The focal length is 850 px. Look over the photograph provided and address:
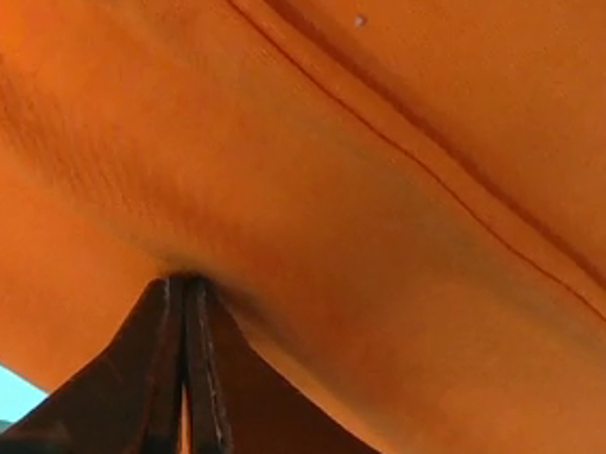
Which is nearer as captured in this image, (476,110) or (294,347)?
(476,110)

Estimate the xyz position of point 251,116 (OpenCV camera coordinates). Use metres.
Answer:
(-0.008, -0.016, 0.123)

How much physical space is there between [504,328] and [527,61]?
4.7cm

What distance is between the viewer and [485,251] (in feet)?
0.422

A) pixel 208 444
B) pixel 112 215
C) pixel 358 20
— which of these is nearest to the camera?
pixel 208 444

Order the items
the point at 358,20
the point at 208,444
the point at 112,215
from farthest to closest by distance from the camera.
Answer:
the point at 112,215 → the point at 358,20 → the point at 208,444

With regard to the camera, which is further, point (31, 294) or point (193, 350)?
point (31, 294)

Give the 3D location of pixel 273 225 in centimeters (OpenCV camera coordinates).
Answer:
(-0.5, 0.0, 13.4)

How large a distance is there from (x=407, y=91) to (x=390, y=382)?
0.056 metres

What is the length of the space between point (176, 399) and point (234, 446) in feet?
0.051

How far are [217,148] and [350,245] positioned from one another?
0.085 ft

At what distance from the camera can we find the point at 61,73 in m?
0.123

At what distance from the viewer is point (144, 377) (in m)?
0.097

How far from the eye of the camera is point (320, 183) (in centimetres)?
12.8

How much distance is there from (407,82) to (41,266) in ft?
0.249

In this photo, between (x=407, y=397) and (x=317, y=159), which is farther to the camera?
(x=407, y=397)

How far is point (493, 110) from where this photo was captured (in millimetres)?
116

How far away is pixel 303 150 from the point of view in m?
0.125

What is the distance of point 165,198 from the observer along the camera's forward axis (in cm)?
13.2

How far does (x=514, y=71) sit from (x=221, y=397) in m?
0.056

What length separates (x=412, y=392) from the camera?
0.492ft

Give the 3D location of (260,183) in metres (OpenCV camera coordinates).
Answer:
(-0.007, -0.007, 0.130)

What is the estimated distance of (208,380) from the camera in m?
0.098
